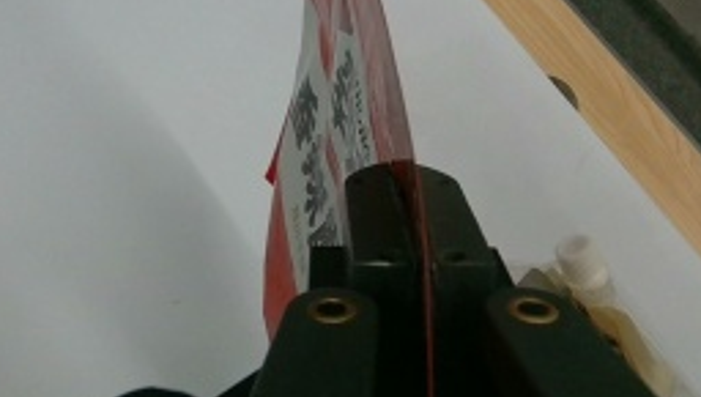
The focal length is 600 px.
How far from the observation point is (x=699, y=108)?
130.3 cm

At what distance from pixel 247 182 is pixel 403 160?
309mm

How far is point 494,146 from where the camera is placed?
445mm

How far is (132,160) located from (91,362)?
127mm

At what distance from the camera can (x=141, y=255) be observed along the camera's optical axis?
36.8 cm

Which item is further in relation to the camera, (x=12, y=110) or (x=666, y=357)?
(x=666, y=357)

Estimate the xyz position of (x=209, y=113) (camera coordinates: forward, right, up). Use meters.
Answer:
(0.408, -0.097, 0.059)

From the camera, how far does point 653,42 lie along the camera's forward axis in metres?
1.340

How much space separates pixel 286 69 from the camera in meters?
0.431

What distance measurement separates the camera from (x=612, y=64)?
521 mm

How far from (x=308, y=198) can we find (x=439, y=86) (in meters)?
0.292

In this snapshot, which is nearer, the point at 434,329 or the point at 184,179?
the point at 434,329

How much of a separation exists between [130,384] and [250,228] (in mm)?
116

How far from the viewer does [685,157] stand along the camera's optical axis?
19.83 inches

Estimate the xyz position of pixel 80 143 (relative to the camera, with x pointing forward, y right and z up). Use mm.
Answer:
(382, -175, 36)

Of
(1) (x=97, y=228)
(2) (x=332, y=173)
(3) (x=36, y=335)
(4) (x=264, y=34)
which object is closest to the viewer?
(2) (x=332, y=173)

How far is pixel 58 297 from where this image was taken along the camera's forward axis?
350mm
